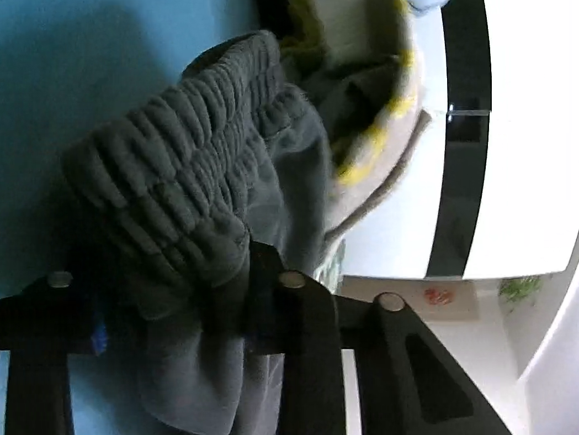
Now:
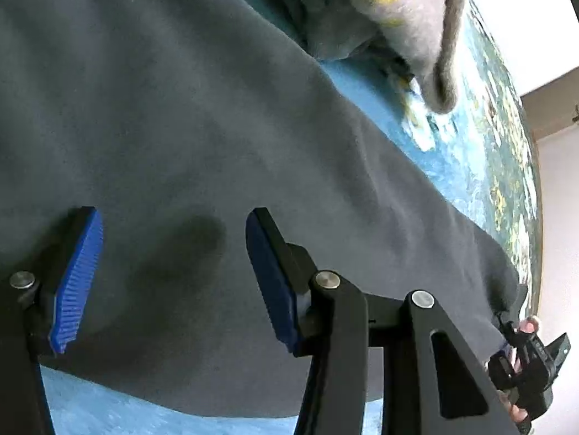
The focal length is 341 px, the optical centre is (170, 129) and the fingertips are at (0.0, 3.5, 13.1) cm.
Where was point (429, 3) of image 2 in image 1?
[359, 196]
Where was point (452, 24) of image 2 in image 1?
[358, 214]
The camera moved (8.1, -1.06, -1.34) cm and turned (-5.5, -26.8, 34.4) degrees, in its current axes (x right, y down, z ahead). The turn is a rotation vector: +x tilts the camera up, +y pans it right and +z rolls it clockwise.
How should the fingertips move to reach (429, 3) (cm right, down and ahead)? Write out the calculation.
Match in image 1: (359, 196)
Lens distortion: too large to triangulate
Estimated depth ~ 17.0 cm
Right of the camera ~ 17.6 cm
Down from the camera ~ -8.6 cm
Offset = (right, down, depth) - fingertips = (17.6, -8.6, 17.0) - (0.0, 3.5, 13.1) = (17.6, -12.1, 3.9) cm
Between the fingers? no
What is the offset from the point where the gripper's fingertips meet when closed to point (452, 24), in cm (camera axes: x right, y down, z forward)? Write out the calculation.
Match in image 1: (358, 214)
Lens distortion: too large to triangulate
Estimated depth ~ 18.9 cm
Right of the camera ~ 22.2 cm
Down from the camera ~ -8.3 cm
Offset = (right, down, depth) - fingertips = (22.2, -8.3, 18.9) - (0.0, 3.5, 13.1) = (22.2, -11.8, 5.8) cm
Between the fingers? no
